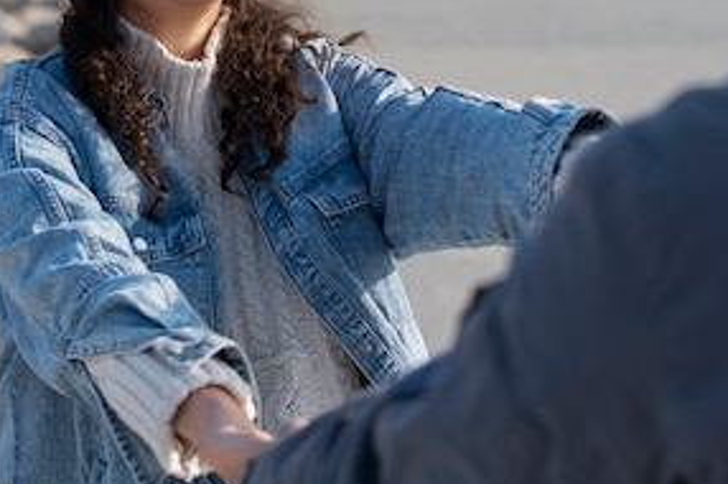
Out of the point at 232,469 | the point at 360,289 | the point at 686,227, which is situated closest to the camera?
the point at 686,227

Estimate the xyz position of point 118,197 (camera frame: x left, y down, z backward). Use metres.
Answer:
(0.28, -0.05, -2.57)

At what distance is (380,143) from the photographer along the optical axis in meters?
2.68

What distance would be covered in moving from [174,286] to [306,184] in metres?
0.30

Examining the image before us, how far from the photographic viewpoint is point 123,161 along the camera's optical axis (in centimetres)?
260

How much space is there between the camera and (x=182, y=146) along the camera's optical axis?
2.68 metres

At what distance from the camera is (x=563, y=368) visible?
54.3 inches

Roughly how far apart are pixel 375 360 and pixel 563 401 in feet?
4.08

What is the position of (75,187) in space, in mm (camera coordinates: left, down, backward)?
(317, -60, -2508)

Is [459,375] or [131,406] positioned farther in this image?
[131,406]

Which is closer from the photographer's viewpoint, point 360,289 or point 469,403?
point 469,403

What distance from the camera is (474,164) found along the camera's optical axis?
8.49ft

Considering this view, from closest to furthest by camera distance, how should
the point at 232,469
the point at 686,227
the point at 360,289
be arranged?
the point at 686,227, the point at 232,469, the point at 360,289

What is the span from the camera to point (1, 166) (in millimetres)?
2508

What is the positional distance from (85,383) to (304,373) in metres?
0.35

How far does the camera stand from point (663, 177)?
4.38 feet

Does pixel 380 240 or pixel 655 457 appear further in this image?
pixel 380 240

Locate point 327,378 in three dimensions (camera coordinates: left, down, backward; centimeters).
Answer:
(4, 16, -266)

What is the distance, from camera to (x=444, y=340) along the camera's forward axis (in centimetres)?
622

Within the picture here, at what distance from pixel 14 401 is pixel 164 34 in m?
0.48

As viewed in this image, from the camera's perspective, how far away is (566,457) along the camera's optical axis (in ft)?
4.63

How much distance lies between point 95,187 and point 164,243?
3.9 inches

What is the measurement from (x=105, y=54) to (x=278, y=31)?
214mm
